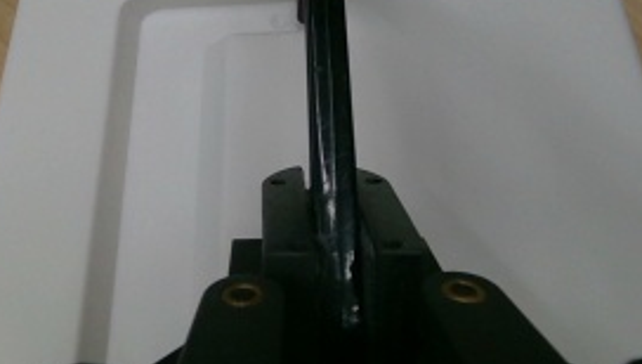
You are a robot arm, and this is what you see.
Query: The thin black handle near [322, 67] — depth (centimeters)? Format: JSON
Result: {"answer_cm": 9}
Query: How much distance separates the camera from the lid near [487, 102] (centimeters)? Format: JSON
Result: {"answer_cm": 19}
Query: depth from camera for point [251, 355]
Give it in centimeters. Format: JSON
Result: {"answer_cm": 6}
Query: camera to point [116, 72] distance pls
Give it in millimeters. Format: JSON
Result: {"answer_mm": 193}
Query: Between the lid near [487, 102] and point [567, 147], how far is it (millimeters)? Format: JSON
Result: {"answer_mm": 31}
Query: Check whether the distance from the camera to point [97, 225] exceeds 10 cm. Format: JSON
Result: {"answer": true}
